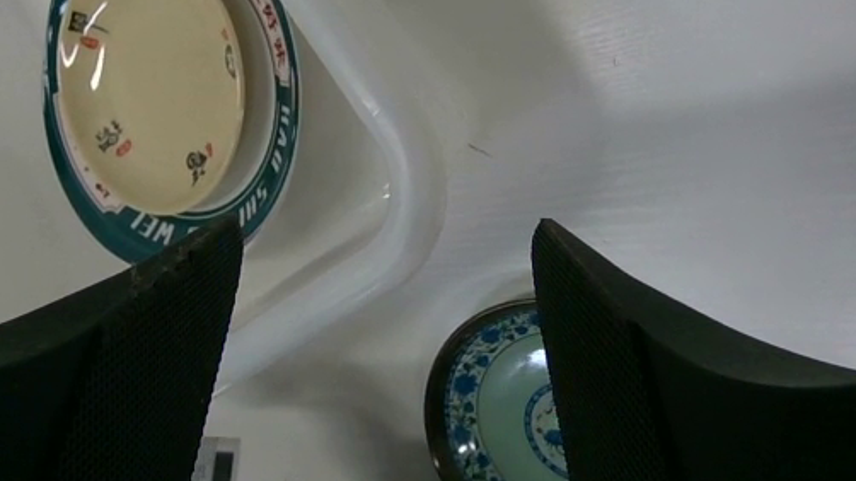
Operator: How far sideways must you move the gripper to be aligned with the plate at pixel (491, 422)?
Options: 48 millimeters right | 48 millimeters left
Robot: 48 millimeters right
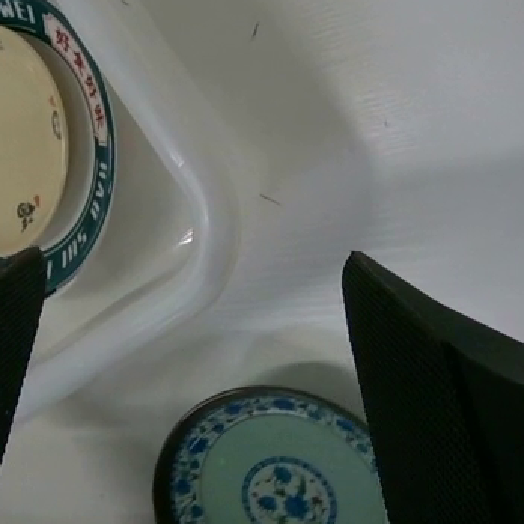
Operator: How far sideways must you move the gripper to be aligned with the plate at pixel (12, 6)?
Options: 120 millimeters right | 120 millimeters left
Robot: 120 millimeters left
